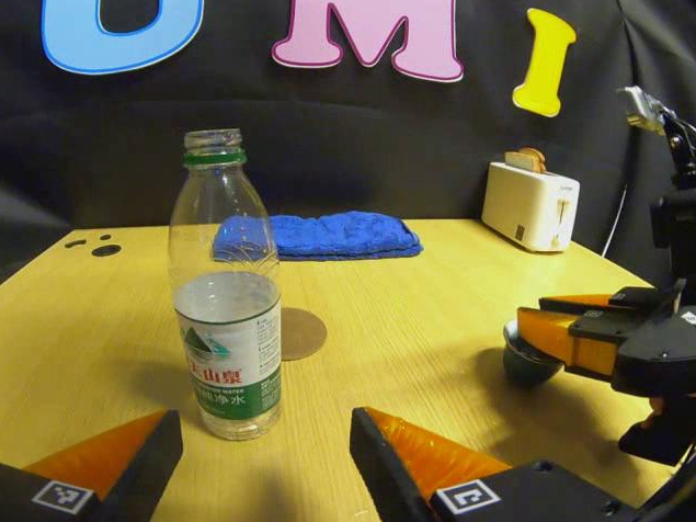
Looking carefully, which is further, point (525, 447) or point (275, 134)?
point (275, 134)

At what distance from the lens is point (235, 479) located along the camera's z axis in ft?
0.598

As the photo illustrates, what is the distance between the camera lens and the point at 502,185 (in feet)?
2.223

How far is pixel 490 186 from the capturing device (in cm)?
71.7

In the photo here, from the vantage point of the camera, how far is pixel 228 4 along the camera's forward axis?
1.223 feet

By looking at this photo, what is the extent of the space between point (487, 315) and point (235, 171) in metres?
0.366

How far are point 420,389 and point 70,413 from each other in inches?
11.79

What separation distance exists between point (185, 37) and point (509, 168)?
0.652m

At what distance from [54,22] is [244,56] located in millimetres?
341

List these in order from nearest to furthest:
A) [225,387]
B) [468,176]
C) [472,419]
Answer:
[225,387]
[472,419]
[468,176]

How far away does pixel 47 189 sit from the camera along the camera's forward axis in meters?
0.442

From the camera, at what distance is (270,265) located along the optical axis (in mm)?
170

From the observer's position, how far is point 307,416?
0.247m

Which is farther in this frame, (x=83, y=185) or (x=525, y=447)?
(x=83, y=185)

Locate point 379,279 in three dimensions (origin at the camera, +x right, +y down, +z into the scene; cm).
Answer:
(4.4, 2.8, 47.6)

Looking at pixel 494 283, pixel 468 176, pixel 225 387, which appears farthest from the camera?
pixel 468 176

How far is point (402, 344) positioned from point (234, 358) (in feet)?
0.694

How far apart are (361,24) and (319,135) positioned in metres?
0.234

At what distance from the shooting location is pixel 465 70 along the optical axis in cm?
55.2

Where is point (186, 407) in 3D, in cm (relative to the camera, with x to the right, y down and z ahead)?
(-12.2, 13.5, 23.6)

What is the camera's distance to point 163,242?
529mm

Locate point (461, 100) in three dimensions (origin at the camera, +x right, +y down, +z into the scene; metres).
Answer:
(0.235, -0.337, 0.582)

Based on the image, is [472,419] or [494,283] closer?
[472,419]
